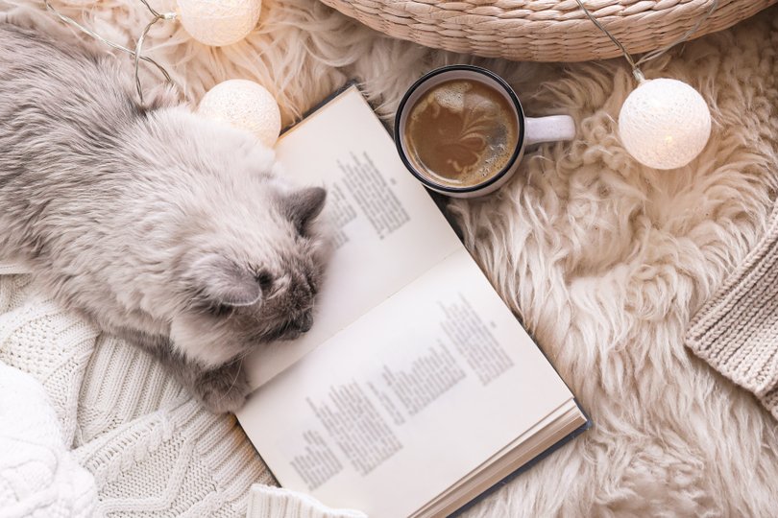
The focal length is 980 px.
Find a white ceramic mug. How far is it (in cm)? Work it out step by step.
Pixel: (524, 126)
Endpoints: (395, 121), (573, 135)
Size in the image = √((573 − 395)² + (135 − 121)²) = 179 px
True size ≈ 11.8 cm
Depth = focal length × true size / size in the image = 980 × 11.8 / 179 = 64.6 cm
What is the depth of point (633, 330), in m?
0.678
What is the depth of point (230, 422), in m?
0.716
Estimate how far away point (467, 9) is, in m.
0.619
